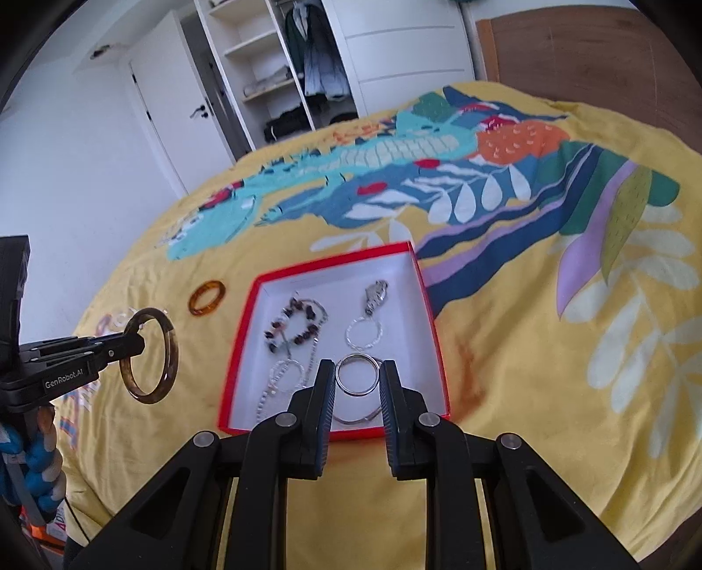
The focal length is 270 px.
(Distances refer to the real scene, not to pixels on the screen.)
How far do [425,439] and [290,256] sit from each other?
376mm

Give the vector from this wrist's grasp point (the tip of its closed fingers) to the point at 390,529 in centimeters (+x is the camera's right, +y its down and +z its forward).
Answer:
(2.4, 13.4, 1.7)

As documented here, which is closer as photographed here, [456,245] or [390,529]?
[390,529]

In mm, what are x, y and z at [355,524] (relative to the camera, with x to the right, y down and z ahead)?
(-1, 170, 153)

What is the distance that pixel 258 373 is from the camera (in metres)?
0.281

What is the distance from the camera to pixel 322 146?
0.856 meters

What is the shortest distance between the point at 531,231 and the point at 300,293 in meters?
0.312

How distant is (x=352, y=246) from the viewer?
381 millimetres

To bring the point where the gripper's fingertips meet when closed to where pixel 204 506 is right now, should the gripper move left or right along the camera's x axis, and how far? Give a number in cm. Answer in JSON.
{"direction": "left", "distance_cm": 3.8}

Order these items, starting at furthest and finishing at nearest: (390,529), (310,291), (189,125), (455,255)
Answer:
(189,125) > (310,291) > (455,255) > (390,529)

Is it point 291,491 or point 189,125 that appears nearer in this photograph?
point 291,491

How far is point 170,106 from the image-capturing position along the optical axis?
4.353 feet

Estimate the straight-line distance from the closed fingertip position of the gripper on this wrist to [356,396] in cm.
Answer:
12.0

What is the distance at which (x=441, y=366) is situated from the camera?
0.661ft

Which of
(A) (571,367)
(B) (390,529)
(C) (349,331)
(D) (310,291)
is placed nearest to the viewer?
(B) (390,529)

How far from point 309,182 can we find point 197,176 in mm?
1927

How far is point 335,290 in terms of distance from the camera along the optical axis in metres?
0.335

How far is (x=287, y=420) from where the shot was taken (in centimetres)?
7.6

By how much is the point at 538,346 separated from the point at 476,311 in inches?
2.91

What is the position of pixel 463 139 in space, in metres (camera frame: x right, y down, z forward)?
(0.267, -0.402, 0.557)

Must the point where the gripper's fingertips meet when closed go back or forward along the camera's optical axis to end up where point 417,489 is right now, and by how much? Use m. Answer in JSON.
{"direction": "forward", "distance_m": 0.035}

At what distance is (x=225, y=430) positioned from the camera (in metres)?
0.209

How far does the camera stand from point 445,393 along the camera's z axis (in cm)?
18.9

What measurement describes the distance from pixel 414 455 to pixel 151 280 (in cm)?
72.8

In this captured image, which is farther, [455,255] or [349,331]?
[455,255]

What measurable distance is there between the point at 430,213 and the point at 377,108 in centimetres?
128.6

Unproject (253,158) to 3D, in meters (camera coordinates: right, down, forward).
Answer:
(-0.462, -0.633, 1.027)
